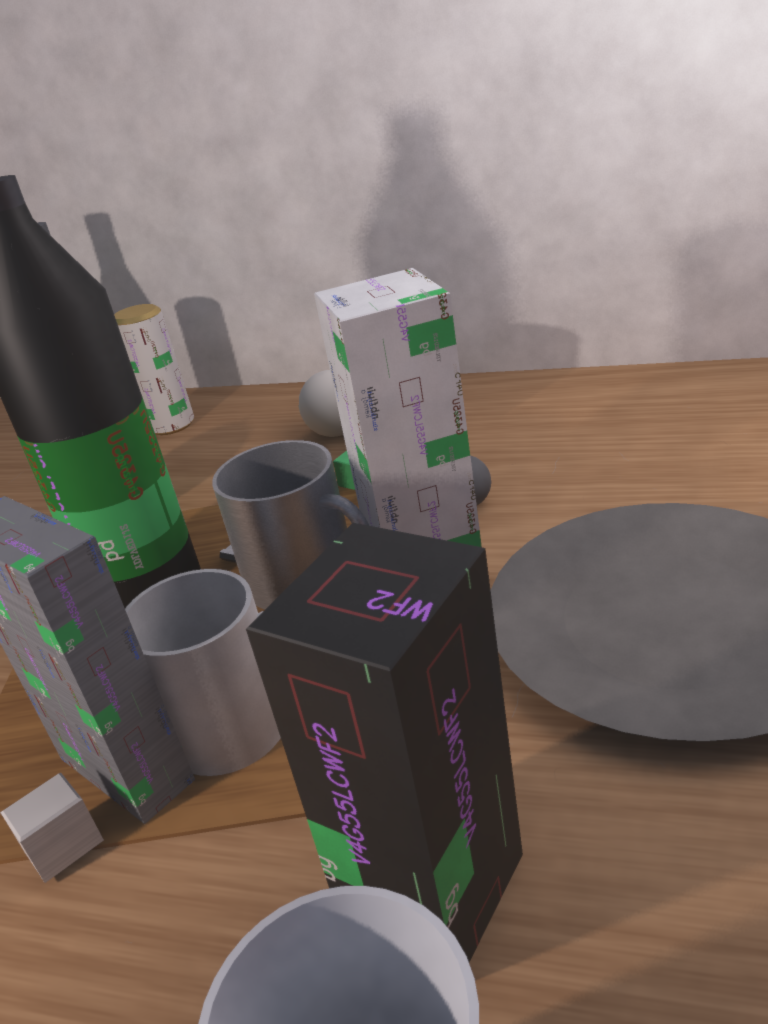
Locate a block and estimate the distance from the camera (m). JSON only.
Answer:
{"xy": [52, 826], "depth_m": 0.438}

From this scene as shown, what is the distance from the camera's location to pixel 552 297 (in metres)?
0.869

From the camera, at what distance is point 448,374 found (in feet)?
1.724

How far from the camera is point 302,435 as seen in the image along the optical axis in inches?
34.31

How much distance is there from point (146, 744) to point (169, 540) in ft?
0.651

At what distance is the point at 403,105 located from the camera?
0.803 meters

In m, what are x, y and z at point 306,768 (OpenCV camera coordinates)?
(-0.031, 0.102, 0.335)

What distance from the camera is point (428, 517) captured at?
0.571m

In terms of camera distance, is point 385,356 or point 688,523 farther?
point 688,523

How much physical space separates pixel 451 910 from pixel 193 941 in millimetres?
141

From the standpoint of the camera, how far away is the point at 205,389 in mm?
1027

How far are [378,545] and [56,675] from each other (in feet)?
0.671

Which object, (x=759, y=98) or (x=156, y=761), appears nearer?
(x=156, y=761)

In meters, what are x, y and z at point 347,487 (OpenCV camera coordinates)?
(-0.033, -0.022, 0.754)

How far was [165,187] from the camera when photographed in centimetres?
90.7

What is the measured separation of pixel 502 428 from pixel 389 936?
1.889 ft

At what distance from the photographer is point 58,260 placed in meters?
0.526

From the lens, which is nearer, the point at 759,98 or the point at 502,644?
the point at 502,644
